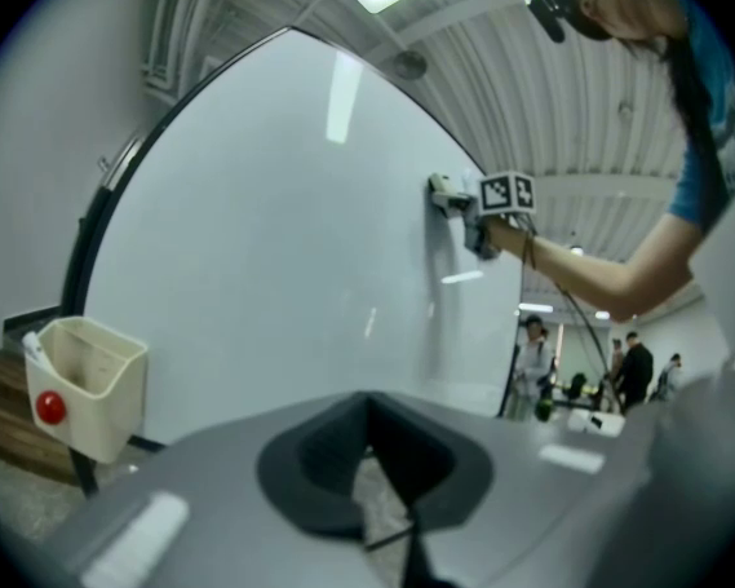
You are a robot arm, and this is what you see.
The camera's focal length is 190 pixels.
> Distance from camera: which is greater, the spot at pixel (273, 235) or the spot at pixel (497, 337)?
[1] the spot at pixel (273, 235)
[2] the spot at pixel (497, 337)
2
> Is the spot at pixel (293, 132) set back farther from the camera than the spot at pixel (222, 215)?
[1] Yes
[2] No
1
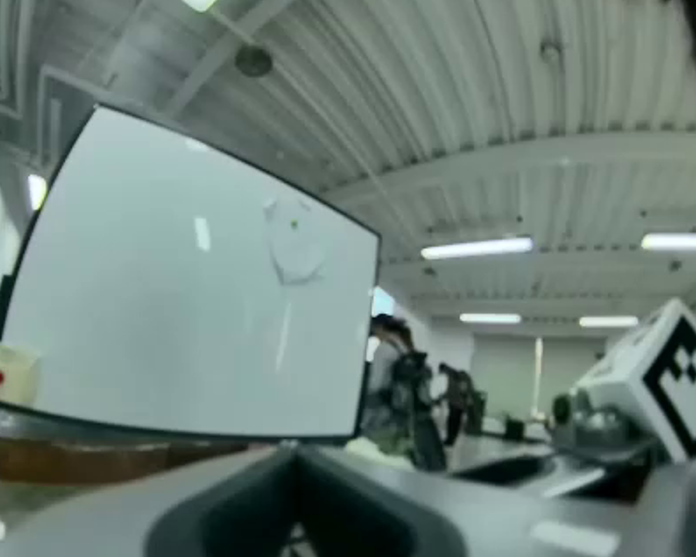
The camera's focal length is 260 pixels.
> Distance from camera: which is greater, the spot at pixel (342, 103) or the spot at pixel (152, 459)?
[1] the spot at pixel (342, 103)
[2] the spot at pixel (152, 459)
1
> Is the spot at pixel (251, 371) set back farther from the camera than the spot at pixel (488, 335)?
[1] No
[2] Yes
1
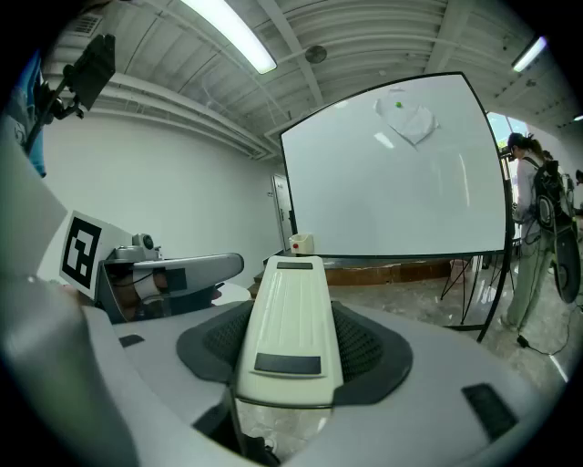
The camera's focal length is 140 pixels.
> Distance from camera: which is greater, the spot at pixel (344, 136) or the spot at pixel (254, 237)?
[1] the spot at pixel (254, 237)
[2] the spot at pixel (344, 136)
1
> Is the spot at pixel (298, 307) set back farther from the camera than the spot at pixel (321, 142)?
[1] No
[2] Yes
1
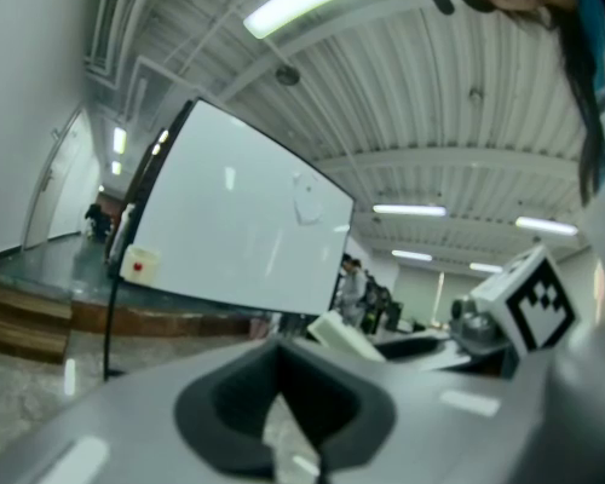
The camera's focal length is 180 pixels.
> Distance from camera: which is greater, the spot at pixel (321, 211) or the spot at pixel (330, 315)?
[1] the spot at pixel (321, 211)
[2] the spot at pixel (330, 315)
1
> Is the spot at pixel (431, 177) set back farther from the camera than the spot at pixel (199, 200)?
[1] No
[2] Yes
2
